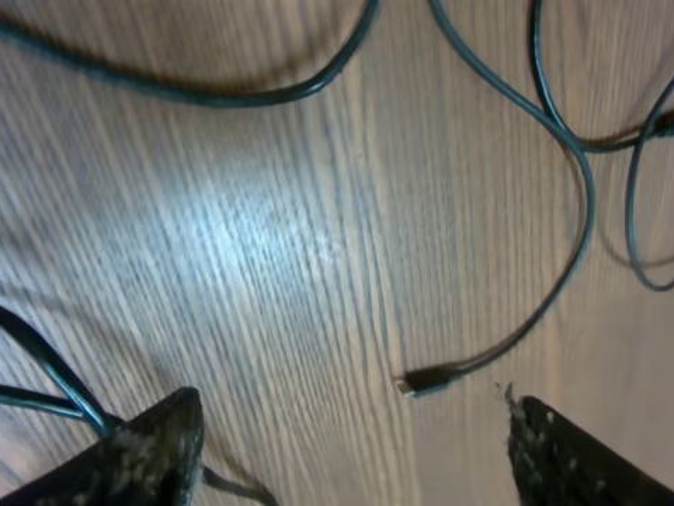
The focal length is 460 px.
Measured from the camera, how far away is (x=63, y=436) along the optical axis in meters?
0.186

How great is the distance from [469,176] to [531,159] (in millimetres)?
39

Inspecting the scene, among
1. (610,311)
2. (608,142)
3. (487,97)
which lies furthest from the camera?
(610,311)

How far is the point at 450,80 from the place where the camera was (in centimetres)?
19.3

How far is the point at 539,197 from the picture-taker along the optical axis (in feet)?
0.786

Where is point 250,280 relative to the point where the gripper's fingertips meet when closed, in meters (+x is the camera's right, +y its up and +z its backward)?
(-0.040, 0.023, -0.096)

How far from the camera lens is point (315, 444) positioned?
243 millimetres

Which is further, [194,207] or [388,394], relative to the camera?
[388,394]

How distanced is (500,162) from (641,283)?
17.7 centimetres

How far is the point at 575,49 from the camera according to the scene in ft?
0.694

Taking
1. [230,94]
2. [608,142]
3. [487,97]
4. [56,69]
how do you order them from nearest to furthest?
[56,69] < [230,94] < [487,97] < [608,142]

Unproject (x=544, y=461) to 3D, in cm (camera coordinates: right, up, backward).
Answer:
(3.6, -3.7, -7.7)

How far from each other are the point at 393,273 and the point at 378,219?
0.030m

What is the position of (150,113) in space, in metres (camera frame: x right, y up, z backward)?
(-0.061, 0.046, -0.154)

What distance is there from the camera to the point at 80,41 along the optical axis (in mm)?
140

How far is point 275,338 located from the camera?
0.680 feet

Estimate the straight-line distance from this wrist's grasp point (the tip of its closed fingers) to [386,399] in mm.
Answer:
165

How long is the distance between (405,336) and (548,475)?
162 millimetres

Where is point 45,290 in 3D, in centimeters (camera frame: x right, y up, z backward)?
(-10.1, -1.3, -16.3)

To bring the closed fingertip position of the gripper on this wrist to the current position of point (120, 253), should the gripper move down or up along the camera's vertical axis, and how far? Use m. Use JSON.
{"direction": "up", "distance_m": 0.034}

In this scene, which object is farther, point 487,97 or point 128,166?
point 487,97

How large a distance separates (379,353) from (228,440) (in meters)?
0.084

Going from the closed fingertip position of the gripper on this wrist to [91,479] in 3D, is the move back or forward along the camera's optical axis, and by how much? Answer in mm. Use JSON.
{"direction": "back", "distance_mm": 34}

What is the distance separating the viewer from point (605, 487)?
5.9cm

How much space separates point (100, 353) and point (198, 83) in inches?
4.23

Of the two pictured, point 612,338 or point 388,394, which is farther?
point 612,338

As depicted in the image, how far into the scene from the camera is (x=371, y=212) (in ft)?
0.662
